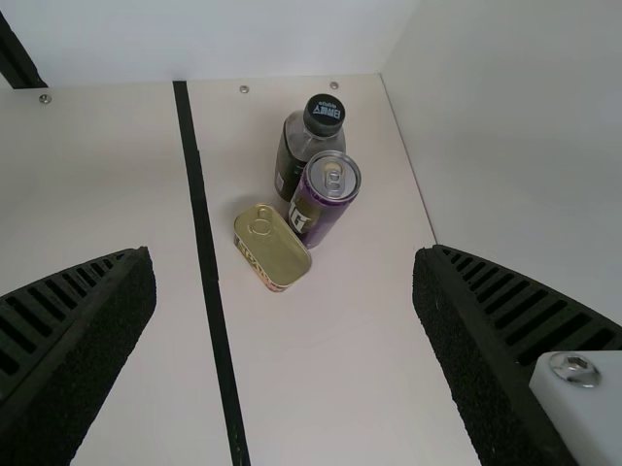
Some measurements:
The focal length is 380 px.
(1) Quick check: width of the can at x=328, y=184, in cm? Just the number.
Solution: 5.3
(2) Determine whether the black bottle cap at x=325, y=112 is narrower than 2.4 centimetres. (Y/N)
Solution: N
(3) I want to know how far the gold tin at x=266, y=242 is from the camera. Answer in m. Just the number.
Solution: 0.436
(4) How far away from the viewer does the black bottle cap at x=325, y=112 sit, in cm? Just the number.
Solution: 37.0
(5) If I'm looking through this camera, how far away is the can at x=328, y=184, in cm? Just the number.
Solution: 36.0
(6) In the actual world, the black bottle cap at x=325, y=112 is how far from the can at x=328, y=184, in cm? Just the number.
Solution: 7.3
